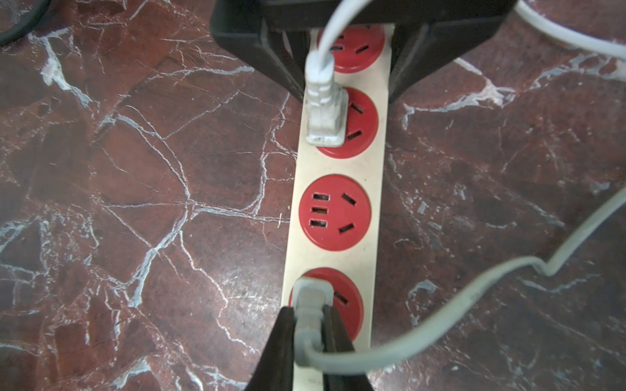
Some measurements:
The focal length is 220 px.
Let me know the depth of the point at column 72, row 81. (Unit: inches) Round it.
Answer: Close to 8 inches.
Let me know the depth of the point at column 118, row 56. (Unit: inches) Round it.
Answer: Close to 7 inches.
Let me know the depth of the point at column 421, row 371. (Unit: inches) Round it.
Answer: Close to 5 inches.
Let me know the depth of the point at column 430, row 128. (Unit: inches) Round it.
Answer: Close to 5 inches.
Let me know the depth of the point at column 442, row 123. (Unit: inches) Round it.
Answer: Close to 5 inches.
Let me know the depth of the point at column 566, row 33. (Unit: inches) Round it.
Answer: Close to 5 inches.
